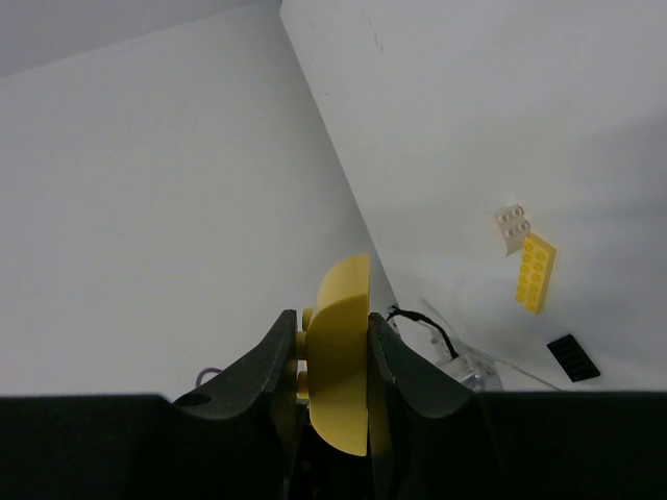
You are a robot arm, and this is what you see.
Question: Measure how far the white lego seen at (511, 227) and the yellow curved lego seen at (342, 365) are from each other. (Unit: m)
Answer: 0.334 meters or so.

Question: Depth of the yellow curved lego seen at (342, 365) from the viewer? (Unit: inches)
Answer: It's 5.2 inches away.

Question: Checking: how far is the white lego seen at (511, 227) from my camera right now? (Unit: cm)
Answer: Close to 41.1 centimeters.

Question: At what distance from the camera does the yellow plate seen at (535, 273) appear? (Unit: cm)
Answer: It's roughly 42.2 centimeters from the lens.

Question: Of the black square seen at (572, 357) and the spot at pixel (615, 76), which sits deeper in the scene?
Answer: The more distant is the black square seen at (572, 357).

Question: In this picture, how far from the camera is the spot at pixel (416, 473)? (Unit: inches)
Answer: Somewhere near 2.4 inches.

